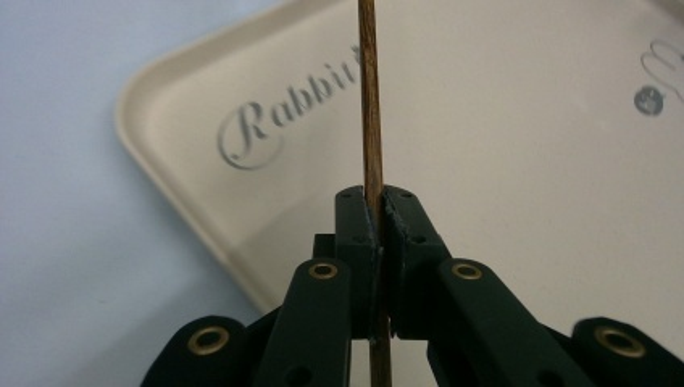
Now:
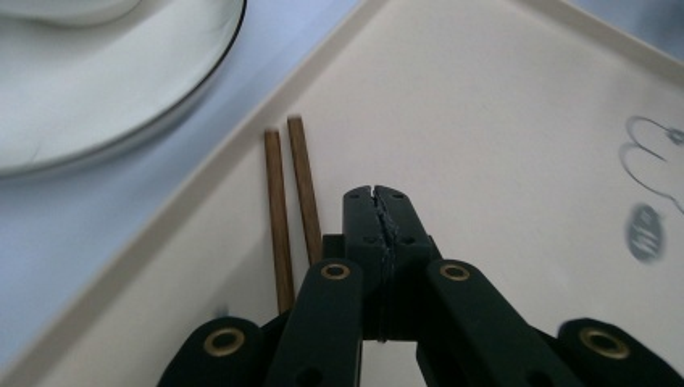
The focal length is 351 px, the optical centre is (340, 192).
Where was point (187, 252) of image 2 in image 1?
[338, 18]
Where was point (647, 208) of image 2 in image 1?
[654, 91]
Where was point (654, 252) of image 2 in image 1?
[653, 113]
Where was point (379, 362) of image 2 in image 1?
[450, 103]
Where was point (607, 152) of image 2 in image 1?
[631, 54]
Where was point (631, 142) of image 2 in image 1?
[651, 54]
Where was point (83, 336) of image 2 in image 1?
[274, 35]
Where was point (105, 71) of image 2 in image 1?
out of view
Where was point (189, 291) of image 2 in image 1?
[337, 35]
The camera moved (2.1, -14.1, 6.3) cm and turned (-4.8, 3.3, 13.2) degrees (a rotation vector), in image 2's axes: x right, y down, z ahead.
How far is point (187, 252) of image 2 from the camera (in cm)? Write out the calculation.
In image 1: (338, 18)
Lens distortion: small
Corrected for the turn = (338, 18) rotated by (4.8, -3.3, -13.2) degrees = (272, -13)
Parallax in y = -13 - 252 = -265 px
Pixels from centre = -13 - 192 = -205 px
Depth = (focal length * move down - pixels from centre * move ahead) / parallax = (351 * (-14.1) - (-205) * 6.3) / (-265) = (-4949.1 - (-1291.5)) / (-265) = -3657.6 / (-265) = 13.8 cm
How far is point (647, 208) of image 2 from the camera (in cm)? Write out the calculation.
In image 1: (654, 91)
Lens distortion: small
Corrected for the turn = (654, 91) rotated by (4.8, -3.3, -13.2) degrees = (596, -3)
Parallax in y = -3 - 208 = -211 px
Pixels from centre = -3 - 192 = -195 px
Depth = (focal length * move down - pixels from centre * move ahead) / parallax = (351 * (-14.1) - (-195) * 6.3) / (-211) = (-4949.1 - (-1228.5)) / (-211) = -3720.6 / (-211) = 17.6 cm
